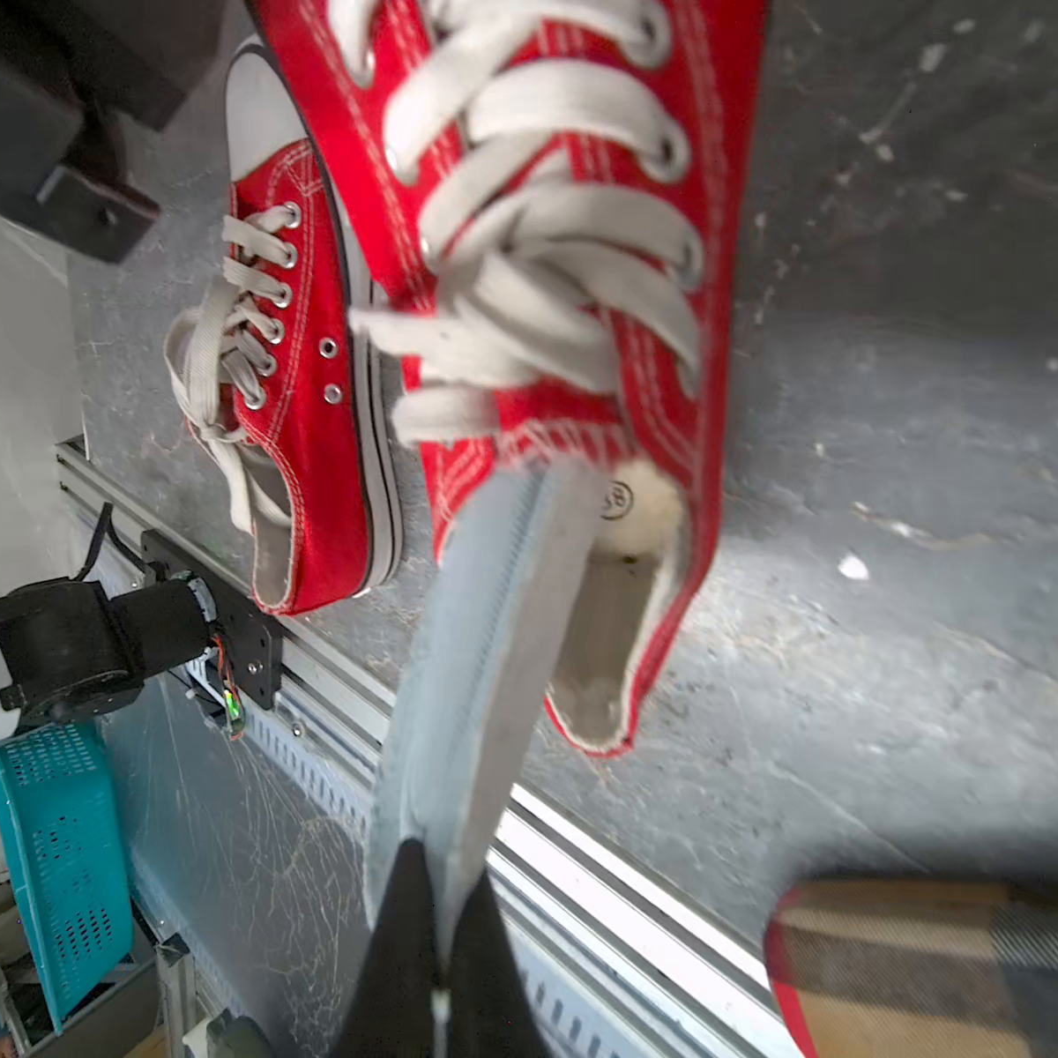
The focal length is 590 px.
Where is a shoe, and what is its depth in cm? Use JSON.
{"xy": [272, 372], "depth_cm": 26.8}
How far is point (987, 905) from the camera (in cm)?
17.4
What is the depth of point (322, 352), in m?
0.270
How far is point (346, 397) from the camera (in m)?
0.280
